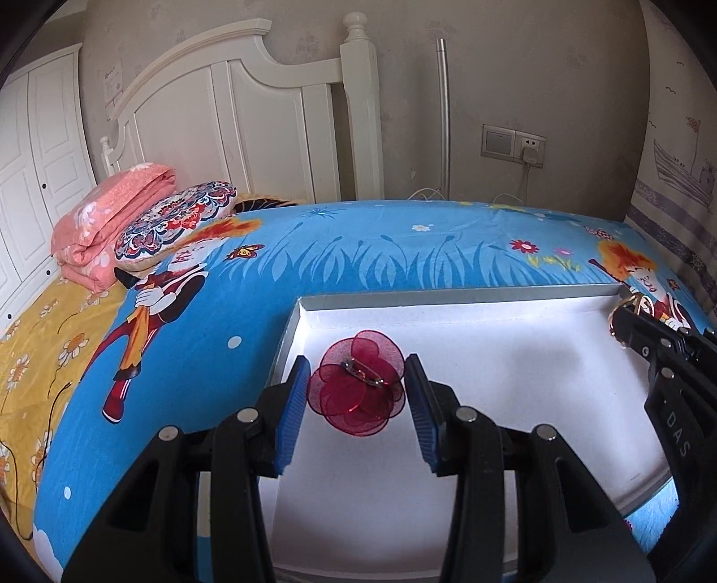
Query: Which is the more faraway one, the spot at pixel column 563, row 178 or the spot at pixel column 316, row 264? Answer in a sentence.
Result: I think the spot at pixel column 563, row 178.
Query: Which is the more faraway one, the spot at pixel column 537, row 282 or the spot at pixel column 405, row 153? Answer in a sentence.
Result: I think the spot at pixel column 405, row 153.
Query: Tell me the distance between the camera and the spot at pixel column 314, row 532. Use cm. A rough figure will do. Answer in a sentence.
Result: It's 10 cm away.
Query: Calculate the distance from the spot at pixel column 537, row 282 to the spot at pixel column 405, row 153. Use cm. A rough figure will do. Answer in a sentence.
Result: The distance is about 57 cm.
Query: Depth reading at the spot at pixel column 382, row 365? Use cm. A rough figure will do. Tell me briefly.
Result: Depth: 11 cm.
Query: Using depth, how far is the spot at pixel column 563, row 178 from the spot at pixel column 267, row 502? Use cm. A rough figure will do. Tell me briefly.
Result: Estimated: 86 cm.
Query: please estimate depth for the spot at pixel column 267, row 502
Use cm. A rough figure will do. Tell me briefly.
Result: 11 cm, roughly.
